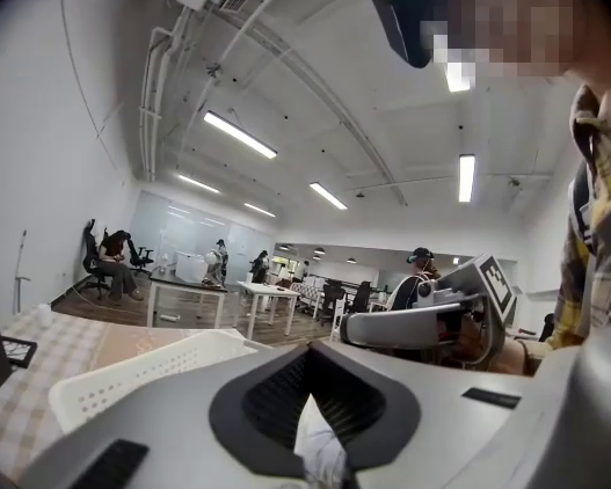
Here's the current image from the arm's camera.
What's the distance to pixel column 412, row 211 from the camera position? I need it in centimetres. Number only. 396.6
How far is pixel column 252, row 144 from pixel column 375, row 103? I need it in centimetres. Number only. 176.1
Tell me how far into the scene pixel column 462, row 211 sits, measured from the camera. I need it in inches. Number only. 123.7
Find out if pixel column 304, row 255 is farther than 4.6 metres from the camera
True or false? true
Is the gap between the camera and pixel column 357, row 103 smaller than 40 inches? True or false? false
